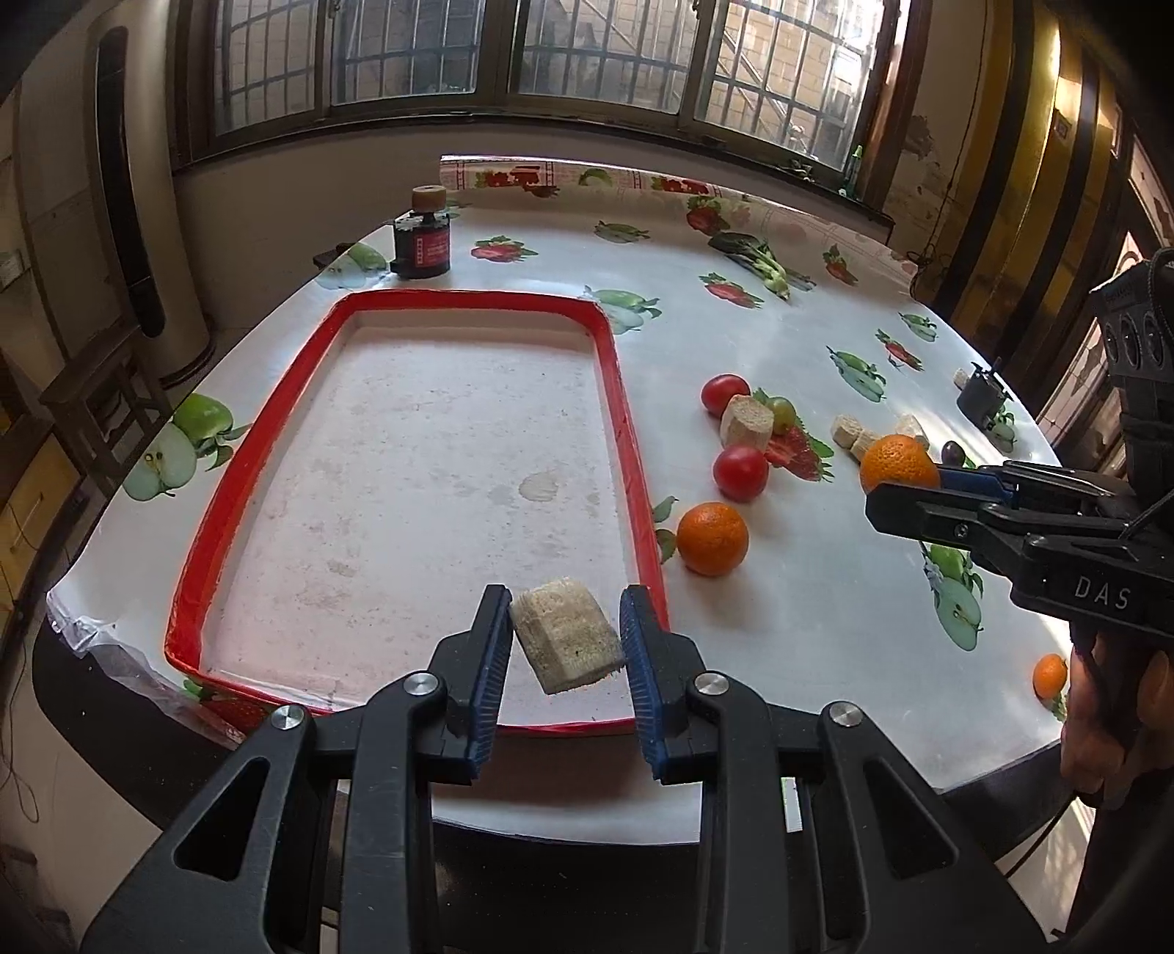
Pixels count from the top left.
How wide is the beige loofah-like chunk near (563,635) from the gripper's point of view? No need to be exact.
23 mm
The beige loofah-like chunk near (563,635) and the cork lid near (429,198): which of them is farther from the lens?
The cork lid
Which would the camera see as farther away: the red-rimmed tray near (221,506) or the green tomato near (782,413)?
The green tomato
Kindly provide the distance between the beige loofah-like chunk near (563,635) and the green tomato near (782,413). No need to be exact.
254 mm
